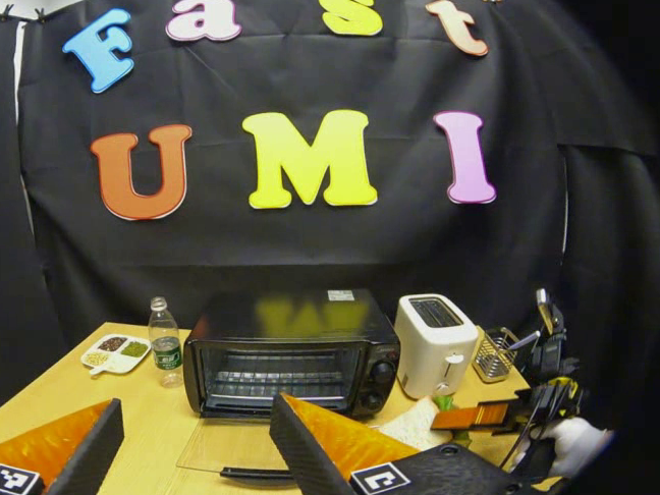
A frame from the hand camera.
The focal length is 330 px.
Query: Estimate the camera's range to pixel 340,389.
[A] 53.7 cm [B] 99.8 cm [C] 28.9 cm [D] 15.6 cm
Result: [A] 53.7 cm
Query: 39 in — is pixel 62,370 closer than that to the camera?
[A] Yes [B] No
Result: [A] Yes
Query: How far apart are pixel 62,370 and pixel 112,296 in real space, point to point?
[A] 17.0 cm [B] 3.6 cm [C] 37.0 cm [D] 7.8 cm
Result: [C] 37.0 cm
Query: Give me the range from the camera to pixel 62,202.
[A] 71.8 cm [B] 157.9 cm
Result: [A] 71.8 cm
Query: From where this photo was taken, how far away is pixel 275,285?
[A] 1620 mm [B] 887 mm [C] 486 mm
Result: [B] 887 mm
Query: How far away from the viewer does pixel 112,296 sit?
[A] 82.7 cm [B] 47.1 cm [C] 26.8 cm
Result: [A] 82.7 cm
